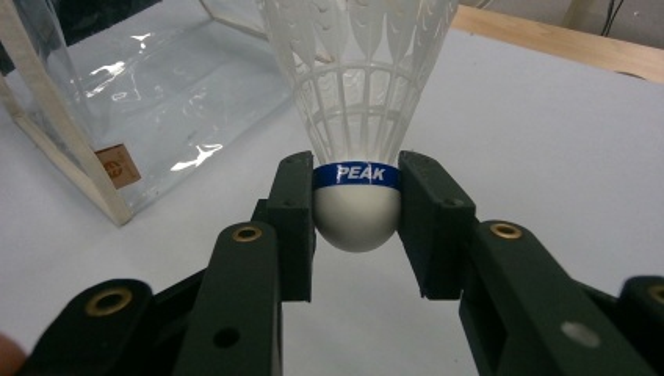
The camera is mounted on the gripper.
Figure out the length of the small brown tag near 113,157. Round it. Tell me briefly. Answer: The true length of the small brown tag near 113,157, not its pixel size, is 0.03m.
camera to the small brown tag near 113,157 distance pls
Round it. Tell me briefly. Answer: The small brown tag near 113,157 appears at a camera distance of 0.22m.
